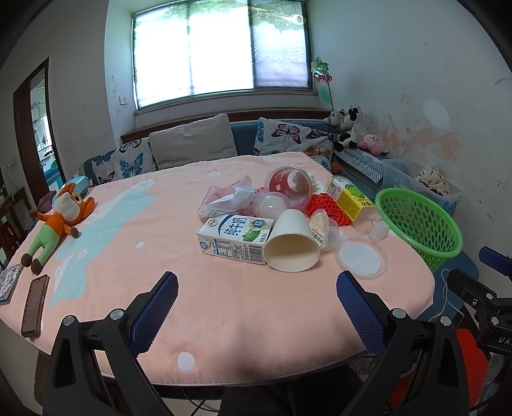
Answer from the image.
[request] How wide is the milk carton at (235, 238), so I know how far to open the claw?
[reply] I'd say 7.2 centimeters.
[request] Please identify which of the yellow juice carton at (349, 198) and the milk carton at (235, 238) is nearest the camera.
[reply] the milk carton
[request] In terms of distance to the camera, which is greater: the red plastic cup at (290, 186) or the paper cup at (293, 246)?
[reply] My answer is the red plastic cup.
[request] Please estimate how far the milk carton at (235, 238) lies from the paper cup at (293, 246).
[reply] Estimated: 8.0 centimeters.
